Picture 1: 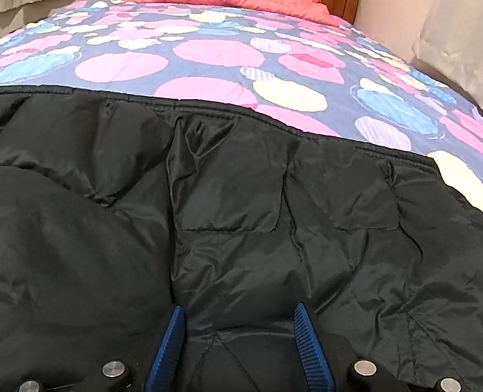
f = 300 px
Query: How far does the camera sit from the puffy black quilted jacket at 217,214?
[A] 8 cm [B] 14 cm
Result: B
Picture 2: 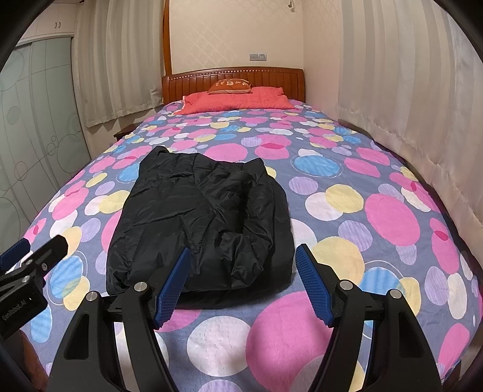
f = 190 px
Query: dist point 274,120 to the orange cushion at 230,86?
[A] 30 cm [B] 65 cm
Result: B
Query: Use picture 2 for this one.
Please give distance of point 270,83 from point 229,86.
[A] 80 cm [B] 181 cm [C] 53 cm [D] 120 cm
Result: C
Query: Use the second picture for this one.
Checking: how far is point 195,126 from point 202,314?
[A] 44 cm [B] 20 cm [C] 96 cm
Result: C
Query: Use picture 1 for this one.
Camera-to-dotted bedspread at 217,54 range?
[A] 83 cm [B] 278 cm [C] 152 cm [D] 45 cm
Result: D
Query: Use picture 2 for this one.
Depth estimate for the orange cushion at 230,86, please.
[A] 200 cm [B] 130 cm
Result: B
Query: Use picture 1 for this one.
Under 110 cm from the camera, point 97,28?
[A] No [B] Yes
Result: B
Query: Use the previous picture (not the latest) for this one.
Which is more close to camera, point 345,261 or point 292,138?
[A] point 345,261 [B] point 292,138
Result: A
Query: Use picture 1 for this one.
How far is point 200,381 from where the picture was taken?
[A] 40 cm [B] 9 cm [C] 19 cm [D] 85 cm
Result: B
